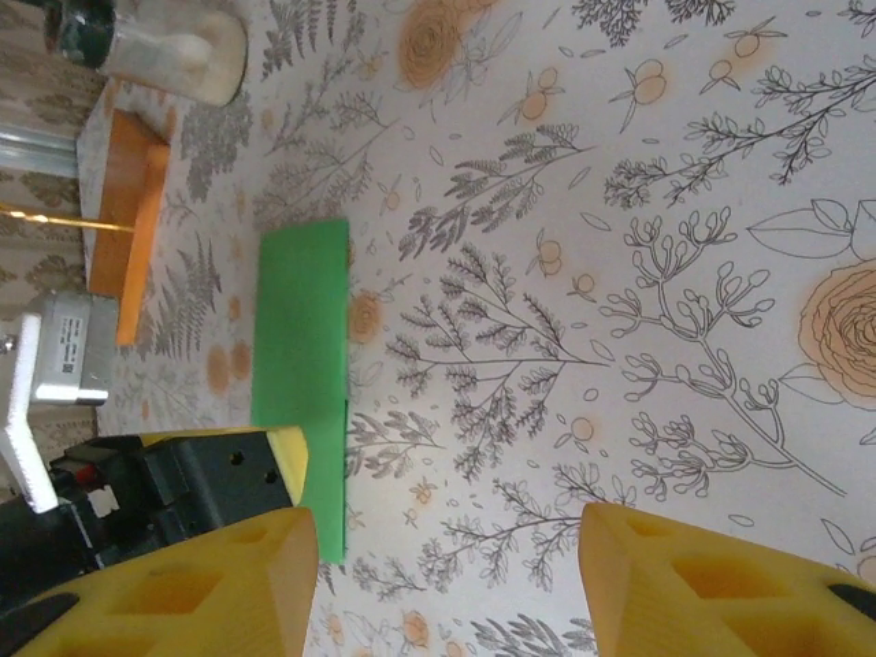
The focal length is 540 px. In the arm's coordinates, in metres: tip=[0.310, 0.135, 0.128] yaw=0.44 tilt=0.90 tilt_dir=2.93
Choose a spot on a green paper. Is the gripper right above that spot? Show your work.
Green paper: pixel (299, 362)
Where the gripper would land: (691, 446)
Gap right in the picture ≈ -0.235 m
Gap up in the picture ≈ 0.029 m
Picture right, in the arm's axes = (cos(yaw), sin(yaw)) = (cos(0.44), sin(0.44)) = (0.905, 0.426)
Picture up, in the arm's axes = (-sin(yaw), cos(yaw)) = (-0.426, 0.905)
Move = gap right × picture right + gap up × picture up = -0.235 × (0.905, 0.426) + 0.029 × (-0.426, 0.905) = (-0.225, -0.074) m
Target = tip + move = (0.310, 0.135) + (-0.225, -0.074) = (0.085, 0.061) m
Length of the move = √((-0.225)² + (-0.074)²) = 0.237 m
Lined up (within 0.02 m)? 0.237 ≥ 0.02, so no
